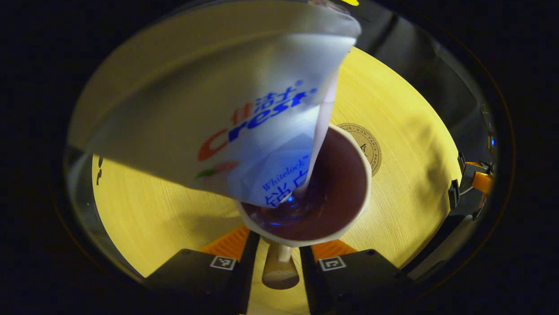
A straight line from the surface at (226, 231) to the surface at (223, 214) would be 26 mm long.
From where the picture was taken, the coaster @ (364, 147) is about 181 mm away.
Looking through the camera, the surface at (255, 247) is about 87 mm away.
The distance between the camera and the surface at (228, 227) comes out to 144 mm.
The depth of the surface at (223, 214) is 148 mm.
